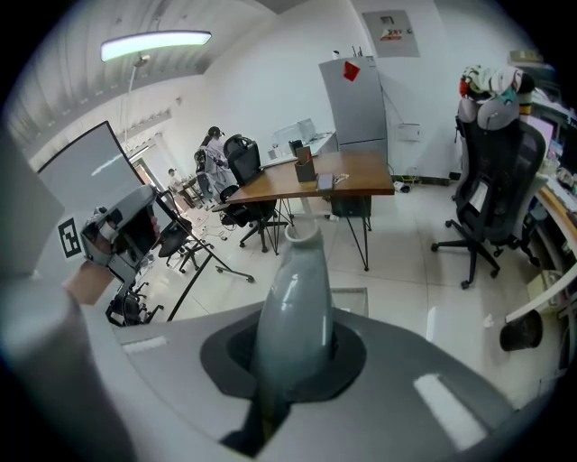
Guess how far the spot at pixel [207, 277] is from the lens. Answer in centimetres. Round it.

150 cm

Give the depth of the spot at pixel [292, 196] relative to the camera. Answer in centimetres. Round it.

66 cm

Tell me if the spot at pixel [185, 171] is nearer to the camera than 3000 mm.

no

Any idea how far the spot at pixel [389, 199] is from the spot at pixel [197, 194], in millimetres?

4559 mm

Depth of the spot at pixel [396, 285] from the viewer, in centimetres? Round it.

81 cm

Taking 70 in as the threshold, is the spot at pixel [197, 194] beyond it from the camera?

yes

